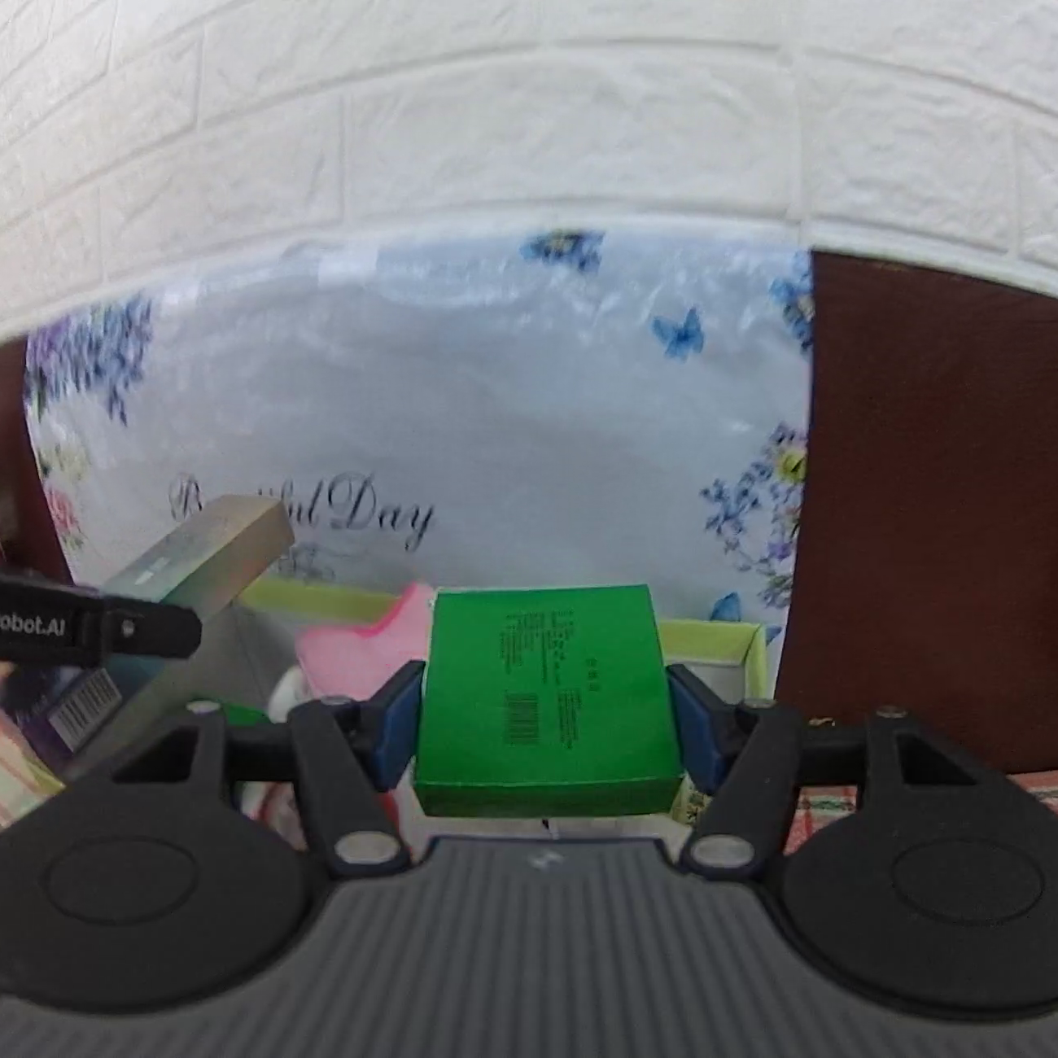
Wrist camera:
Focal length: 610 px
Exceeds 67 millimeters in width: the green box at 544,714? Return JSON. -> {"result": false}
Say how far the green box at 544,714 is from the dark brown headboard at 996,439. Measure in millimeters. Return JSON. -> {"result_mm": 211}
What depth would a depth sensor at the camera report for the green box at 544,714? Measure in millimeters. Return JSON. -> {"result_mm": 126}
